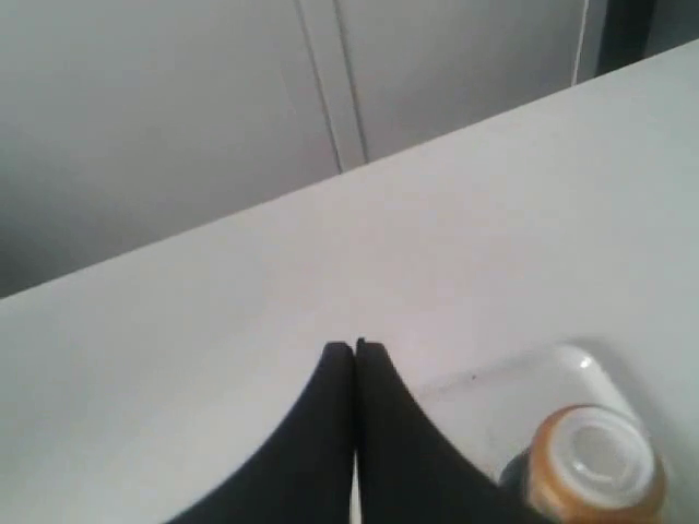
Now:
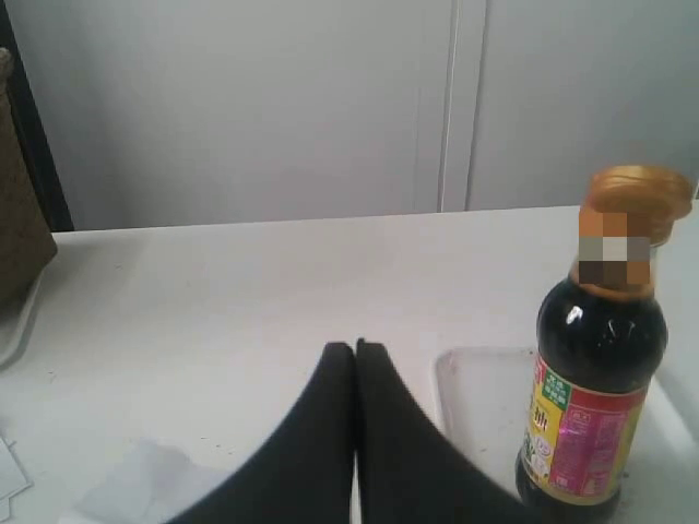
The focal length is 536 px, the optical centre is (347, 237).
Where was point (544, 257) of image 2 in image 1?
[459, 216]
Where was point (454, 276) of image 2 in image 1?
[370, 277]
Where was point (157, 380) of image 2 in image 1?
out of view
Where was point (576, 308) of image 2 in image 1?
out of view
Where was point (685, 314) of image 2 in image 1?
[617, 264]
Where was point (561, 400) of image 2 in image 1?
out of view
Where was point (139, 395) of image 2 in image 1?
out of view
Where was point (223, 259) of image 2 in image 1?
[99, 330]
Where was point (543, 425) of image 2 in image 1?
out of view
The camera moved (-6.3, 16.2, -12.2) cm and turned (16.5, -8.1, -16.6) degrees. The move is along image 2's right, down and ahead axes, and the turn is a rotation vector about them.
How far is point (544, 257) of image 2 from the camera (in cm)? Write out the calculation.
Match in image 1: (459, 216)
Lens distortion: small
Without the rotation = (459, 216) rotated by (-16.5, 8.1, 16.6) degrees = (525, 422)
Disparity in y = 422 - 257 = 165 px
Pixels from centre = 422 - 237 = 185 px
Depth = (focal length · move down - pixels from centre · move ahead) / disparity = (536 · 16.2 - 185 · (-12.2)) / 165 = (8683.2 - (-2257)) / 165 = 10940.2 / 165 = 66.3 cm
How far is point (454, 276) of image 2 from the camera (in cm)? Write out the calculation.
Match in image 1: (370, 277)
Lens distortion: small
Without the rotation = (370, 277) rotated by (-16.5, 8.1, 16.6) degrees = (413, 457)
Disparity in y = 457 - 276 = 181 px
Pixels from centre = 457 - 237 = 220 px
Depth = (focal length · move down - pixels from centre · move ahead) / disparity = (536 · 16.2 - 220 · (-12.2)) / 181 = (8683.2 - (-2684)) / 181 = 11367.2 / 181 = 62.8 cm
